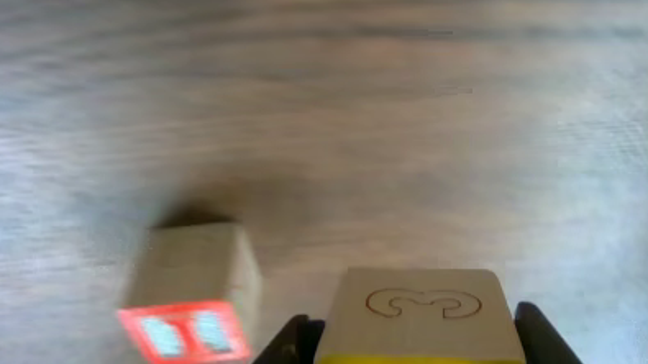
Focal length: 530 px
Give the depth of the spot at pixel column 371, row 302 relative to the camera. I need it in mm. 87
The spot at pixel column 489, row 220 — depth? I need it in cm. 17.2
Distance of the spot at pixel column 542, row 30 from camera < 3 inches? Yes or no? no
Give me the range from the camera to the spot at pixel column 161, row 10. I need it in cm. 12.9
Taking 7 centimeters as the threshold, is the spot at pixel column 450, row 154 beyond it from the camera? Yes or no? yes
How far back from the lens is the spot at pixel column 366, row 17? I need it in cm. 12.8
